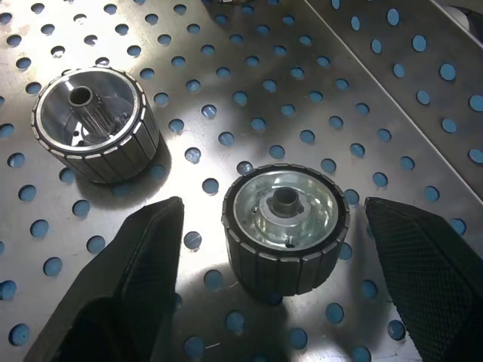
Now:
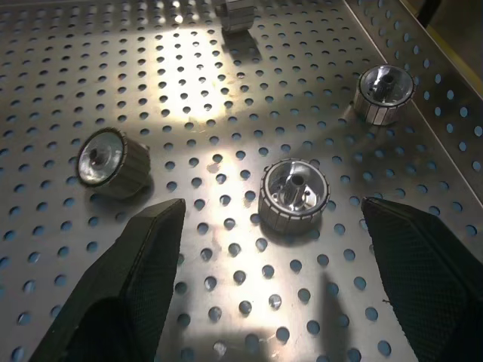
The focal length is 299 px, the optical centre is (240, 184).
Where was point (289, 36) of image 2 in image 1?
out of view
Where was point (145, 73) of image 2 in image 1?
out of view
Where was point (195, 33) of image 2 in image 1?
out of view
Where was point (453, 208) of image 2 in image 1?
[342, 87]
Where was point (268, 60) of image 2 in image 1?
out of view
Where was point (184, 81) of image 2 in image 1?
out of view
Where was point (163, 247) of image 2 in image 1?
on the gripper
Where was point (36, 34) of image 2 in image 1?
out of view
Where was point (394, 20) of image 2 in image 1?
out of view
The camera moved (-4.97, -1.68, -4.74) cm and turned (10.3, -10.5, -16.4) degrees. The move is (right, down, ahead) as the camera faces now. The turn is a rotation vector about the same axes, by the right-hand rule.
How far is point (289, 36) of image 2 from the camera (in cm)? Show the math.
Match in image 1: out of view, so can't triangulate
Depth: about 25.6 cm
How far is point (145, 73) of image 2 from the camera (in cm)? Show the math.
Match in image 1: out of view, so can't triangulate
Depth: about 23.6 cm
